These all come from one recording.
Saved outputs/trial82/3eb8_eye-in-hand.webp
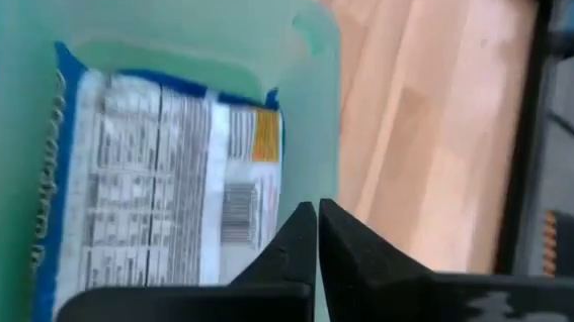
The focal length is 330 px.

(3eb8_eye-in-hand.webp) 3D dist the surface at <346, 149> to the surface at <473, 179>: 136 mm.
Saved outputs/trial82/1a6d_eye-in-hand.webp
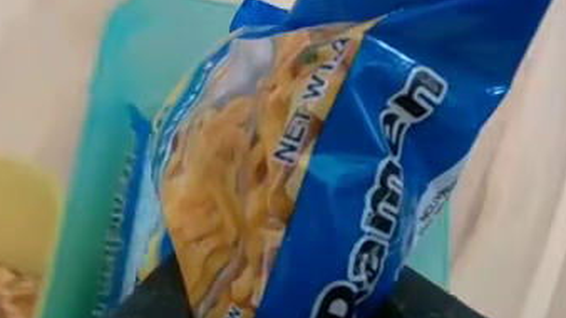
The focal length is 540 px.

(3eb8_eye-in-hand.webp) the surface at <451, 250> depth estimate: 266 mm.
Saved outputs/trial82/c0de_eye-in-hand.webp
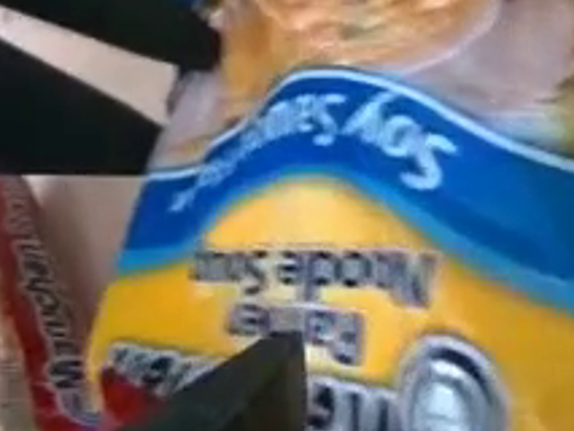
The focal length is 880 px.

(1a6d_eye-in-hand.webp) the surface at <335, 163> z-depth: 72 mm.
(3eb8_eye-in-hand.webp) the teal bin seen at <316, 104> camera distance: 221 mm.
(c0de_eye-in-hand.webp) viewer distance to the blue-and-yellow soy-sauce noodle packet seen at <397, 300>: 132 mm.
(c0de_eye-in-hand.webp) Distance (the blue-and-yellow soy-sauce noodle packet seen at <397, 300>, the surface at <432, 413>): 18 mm.
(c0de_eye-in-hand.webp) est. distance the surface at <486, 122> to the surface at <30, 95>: 126 mm.
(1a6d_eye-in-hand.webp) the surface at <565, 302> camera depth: 261 mm.
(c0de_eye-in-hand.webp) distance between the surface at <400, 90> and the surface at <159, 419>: 76 mm.
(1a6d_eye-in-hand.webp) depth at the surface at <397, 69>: 75 mm.
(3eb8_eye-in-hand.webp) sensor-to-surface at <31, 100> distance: 148 mm.
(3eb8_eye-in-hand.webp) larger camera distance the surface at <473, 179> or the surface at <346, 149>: The surface at <473, 179>.
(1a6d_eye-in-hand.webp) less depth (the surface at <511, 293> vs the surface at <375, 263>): The surface at <375, 263>.
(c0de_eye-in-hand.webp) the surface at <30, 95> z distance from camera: 217 mm.
